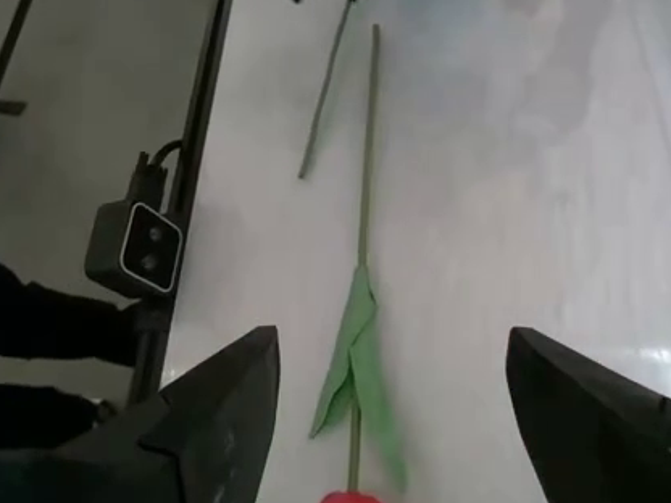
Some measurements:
Prompt: What's the depth to the surface at x=204, y=366?
Response: 8.4 cm.

Prompt: Which one's nearer, the surface at x=37, y=91 or the surface at x=405, y=139?
Response: The surface at x=405, y=139.

Prompt: What's the camera's distance to the thin green stem located at x=355, y=453?
Response: 24.9 cm.

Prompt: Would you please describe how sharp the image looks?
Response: Somewhat soft and blurry.

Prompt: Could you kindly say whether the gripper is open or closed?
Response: The gripper is open.

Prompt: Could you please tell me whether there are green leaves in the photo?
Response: Yes, there are.

Prompt: Find out if the surface at x=605, y=213 is farther than 50 cm from the camera
Response: No.

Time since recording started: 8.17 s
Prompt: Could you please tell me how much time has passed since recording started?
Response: 8.17 s

